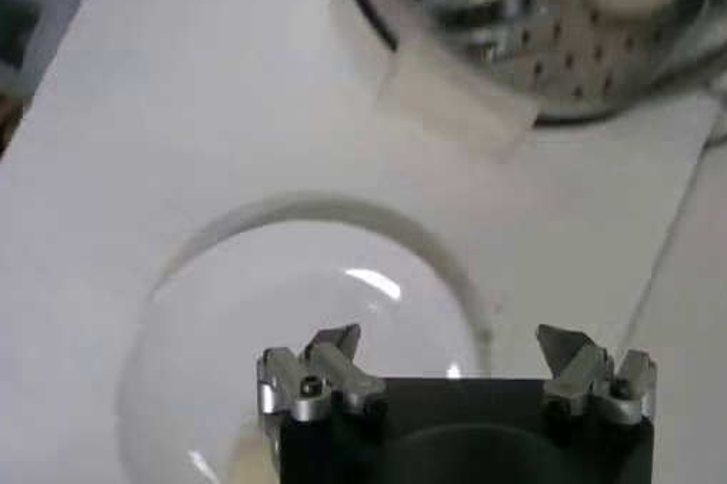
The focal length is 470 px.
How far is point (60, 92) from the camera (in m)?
0.386
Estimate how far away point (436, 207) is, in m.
0.457
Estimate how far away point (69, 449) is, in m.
0.397
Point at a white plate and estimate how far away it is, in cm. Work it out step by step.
Location: (297, 276)
Edge pixels: (118, 401), (435, 273)
Size in the image = √((435 − 118)² + (401 − 273)²) = 342 px
Real size ≈ 28.9 cm
Depth = focal length × real size ÷ size in the image = 470 × 28.9 ÷ 342 = 39.7 cm
